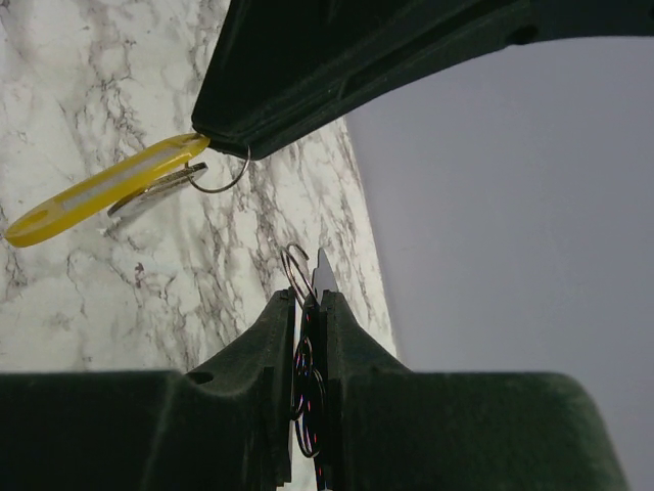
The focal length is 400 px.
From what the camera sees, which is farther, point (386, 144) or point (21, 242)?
point (386, 144)

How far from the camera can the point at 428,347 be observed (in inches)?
28.68

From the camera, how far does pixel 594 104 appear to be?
61.3 cm

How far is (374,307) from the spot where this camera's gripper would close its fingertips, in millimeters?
591

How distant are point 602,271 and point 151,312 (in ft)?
1.995

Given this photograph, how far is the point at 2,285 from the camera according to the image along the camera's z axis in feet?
0.936

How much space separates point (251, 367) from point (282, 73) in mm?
63

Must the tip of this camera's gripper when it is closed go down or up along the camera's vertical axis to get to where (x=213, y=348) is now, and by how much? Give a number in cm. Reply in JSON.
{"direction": "down", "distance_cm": 8.4}

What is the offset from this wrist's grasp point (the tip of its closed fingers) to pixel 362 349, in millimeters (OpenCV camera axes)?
(13, 3, -61)

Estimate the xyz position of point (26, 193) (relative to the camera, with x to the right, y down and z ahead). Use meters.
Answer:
(-0.242, -0.043, 0.315)

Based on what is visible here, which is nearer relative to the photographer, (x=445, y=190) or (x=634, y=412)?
(x=634, y=412)

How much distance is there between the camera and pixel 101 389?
0.032 meters

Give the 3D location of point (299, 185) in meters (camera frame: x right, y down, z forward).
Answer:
(-0.048, -0.100, 0.642)

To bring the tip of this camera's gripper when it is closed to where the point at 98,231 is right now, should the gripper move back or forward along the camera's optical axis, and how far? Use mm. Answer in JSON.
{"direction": "forward", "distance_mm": 205}

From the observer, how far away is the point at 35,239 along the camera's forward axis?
0.271 ft

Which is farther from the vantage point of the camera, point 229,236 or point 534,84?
point 534,84

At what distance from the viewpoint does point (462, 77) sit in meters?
0.742

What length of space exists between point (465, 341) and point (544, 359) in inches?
4.87

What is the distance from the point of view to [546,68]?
657 millimetres

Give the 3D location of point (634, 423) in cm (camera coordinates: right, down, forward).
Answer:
(42.0, 24.2, 54.7)

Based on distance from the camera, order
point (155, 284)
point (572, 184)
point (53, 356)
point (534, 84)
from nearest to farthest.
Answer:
point (53, 356) < point (155, 284) < point (572, 184) < point (534, 84)

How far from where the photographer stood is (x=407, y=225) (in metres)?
0.778

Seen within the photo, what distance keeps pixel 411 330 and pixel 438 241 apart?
0.570ft

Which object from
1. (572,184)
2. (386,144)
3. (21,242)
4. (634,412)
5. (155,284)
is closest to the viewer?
(21,242)

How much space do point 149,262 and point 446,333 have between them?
0.520 metres

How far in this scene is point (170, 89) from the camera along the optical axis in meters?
0.473

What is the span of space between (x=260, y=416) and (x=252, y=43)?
7.8cm
